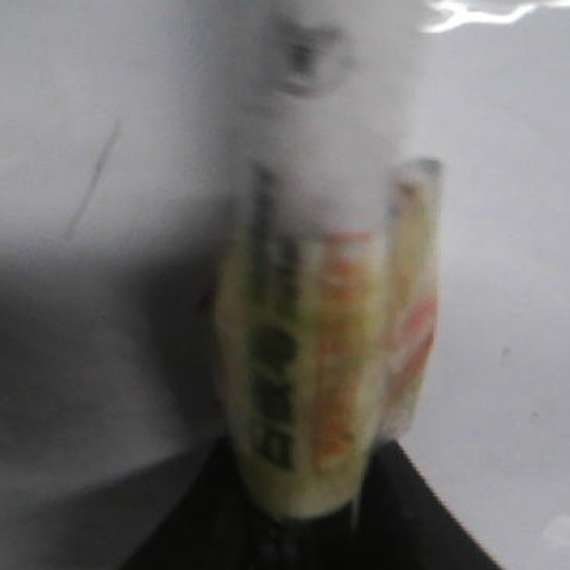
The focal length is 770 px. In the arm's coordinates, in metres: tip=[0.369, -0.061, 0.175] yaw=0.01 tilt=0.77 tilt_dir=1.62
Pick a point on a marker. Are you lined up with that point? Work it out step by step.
Marker: pixel (330, 325)
Spot straight below the gripper: (304, 496)
Offset right in the picture ≈ 0.003 m
Offset up in the picture ≈ 0.010 m
Picture right, in the arm's axes = (cos(yaw), sin(yaw)) = (cos(0.01), sin(0.01)) = (1.000, 0.010)
Picture up, in the arm's axes = (-sin(yaw), cos(yaw)) = (-0.010, 1.000)
Move = offset right × picture right + offset up × picture up = 0.003 × (1.000, 0.010) + 0.010 × (-0.010, 1.000) = (0.003, 0.010) m
Target = tip + move = (0.369, -0.061) + (0.003, 0.010) = (0.372, -0.051) m
Distance to move = √(0.003² + 0.010²) = 0.010 m
Lined up (within 0.02 m)? 0.010 < 0.02, so yes
